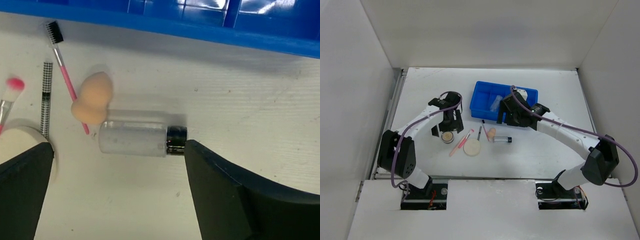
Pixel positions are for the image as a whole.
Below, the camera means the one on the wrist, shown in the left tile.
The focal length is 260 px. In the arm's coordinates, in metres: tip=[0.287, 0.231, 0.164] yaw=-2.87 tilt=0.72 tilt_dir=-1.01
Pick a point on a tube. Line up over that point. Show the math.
Tube: pixel (135, 137)
Going straight down, the gripper lands at: (154, 107)
Gap right in the image ≈ -0.014 m
Gap up in the image ≈ -0.027 m
Image right, in the arm's axes = (cos(yaw), sin(yaw)) = (cos(-2.87), sin(-2.87)) = (-0.963, -0.268)
Image up, in the arm's axes = (-sin(yaw), cos(yaw)) = (0.268, -0.963)
Move = gap right × image right + gap up × image up = -0.014 × (-0.963, -0.268) + (-0.027) × (0.268, -0.963) = (0.006, 0.030) m
Goal = tip + move = (0.287, 0.231) + (0.006, 0.030) = (0.293, 0.261) m
Distance to move = √(0.006² + 0.030²) = 0.031 m
Already lined up (within 0.02 m)? 0.031 ≥ 0.02, so no
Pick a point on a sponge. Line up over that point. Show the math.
Sponge: pixel (92, 96)
Going straight down, the gripper lands at: (154, 107)
Gap right in the image ≈ -0.058 m
Gap up in the image ≈ 0.015 m
Image right, in the arm's axes = (cos(yaw), sin(yaw)) = (cos(-2.87), sin(-2.87)) = (-0.963, -0.268)
Image up, in the arm's axes = (-sin(yaw), cos(yaw)) = (0.268, -0.963)
Move = gap right × image right + gap up × image up = -0.058 × (-0.963, -0.268) + 0.015 × (0.268, -0.963) = (0.060, 0.001) m
Goal = tip + move = (0.287, 0.231) + (0.060, 0.001) = (0.347, 0.232) m
Distance to move = √(0.060² + 0.001²) = 0.060 m
Already lined up (within 0.02 m)? 0.060 ≥ 0.02, so no
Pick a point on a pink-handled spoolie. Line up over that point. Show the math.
Pink-handled spoolie: pixel (61, 65)
Going straight down, the gripper lands at: (154, 107)
Gap right in the image ≈ -0.104 m
Gap up in the image ≈ 0.045 m
Image right, in the arm's axes = (cos(yaw), sin(yaw)) = (cos(-2.87), sin(-2.87)) = (-0.963, -0.268)
Image up, in the arm's axes = (-sin(yaw), cos(yaw)) = (0.268, -0.963)
Move = gap right × image right + gap up × image up = -0.104 × (-0.963, -0.268) + 0.045 × (0.268, -0.963) = (0.112, -0.015) m
Goal = tip + move = (0.287, 0.231) + (0.112, -0.015) = (0.399, 0.216) m
Distance to move = √(0.112² + (-0.015)²) = 0.113 m
Already lined up (within 0.02 m)? 0.113 ≥ 0.02, so no
